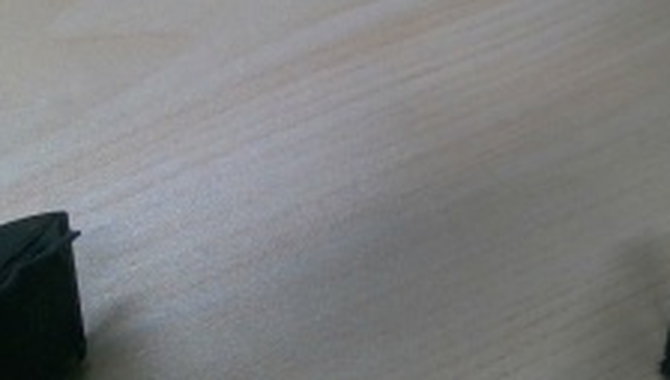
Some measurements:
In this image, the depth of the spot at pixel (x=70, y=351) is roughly 4 inches.
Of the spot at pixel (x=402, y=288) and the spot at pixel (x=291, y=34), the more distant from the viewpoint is the spot at pixel (x=291, y=34).
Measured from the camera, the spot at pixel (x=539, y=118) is 5 inches away.
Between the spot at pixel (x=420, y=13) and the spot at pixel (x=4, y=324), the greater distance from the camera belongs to the spot at pixel (x=420, y=13).
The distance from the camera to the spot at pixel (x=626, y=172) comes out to 5 inches.
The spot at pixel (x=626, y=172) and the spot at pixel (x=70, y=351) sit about 4 inches from each other.
